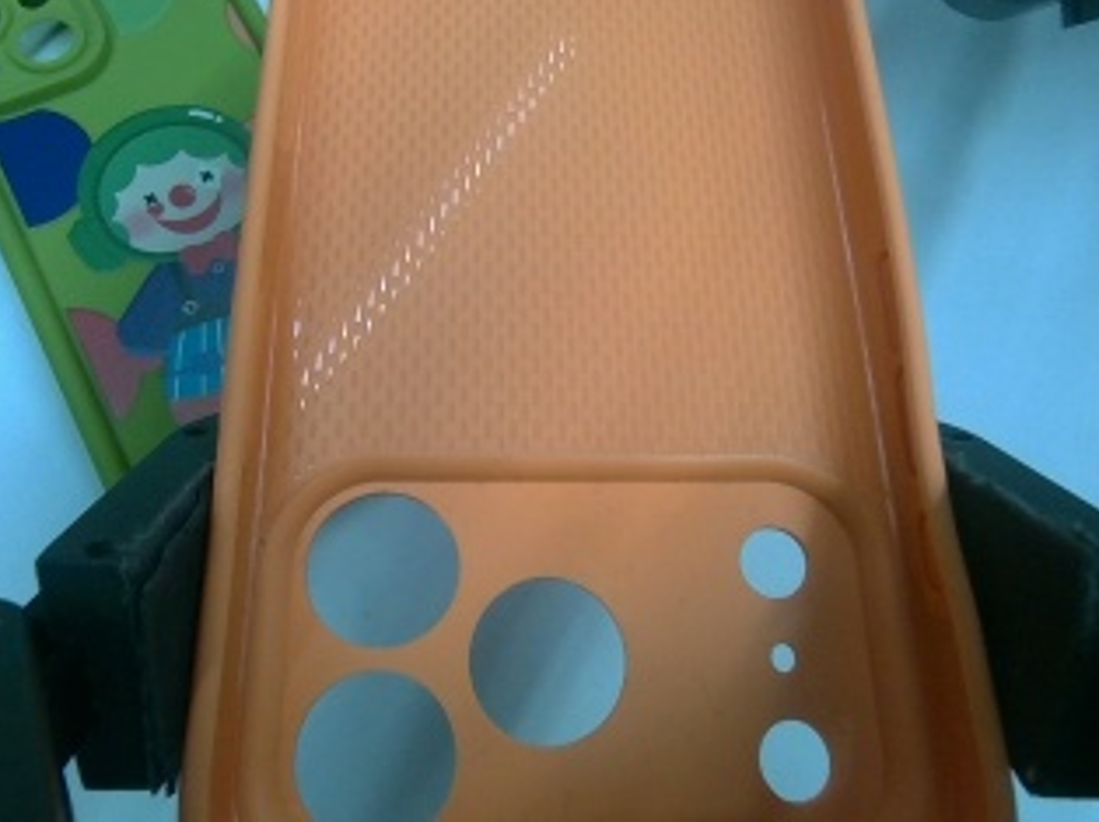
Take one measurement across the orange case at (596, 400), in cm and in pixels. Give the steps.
Real size ≈ 6.9 cm
Edges: (225, 400), (929, 400)
Size in pixels = 929 - 225 = 704 px
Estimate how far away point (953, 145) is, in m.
0.201
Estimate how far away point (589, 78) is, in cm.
9.5
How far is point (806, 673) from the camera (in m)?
0.074
